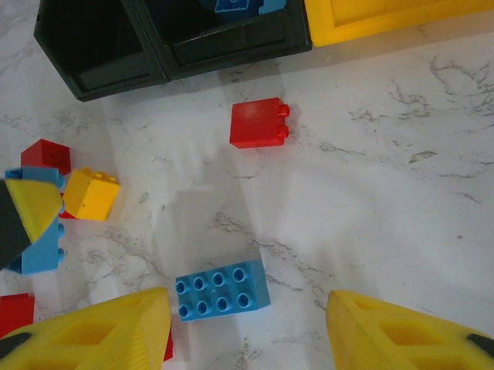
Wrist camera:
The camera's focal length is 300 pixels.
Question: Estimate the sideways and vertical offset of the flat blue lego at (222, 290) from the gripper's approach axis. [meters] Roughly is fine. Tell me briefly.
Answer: You'd move 0.02 m left and 0.08 m down.

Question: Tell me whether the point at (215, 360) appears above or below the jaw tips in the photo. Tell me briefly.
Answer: In the photo, the point at (215, 360) is below the jaw tips.

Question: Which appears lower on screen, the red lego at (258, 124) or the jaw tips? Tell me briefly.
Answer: The jaw tips are lower in the image.

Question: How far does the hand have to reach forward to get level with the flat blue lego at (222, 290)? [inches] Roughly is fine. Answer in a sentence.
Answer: For the fingertips to be even with the flat blue lego at (222, 290), the arm must advance 3 in.

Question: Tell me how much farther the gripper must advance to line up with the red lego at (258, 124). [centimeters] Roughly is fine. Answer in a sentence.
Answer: To be level with the red lego at (258, 124), the gripper must still advance 15 cm.

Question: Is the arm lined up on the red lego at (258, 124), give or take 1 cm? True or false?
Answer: False

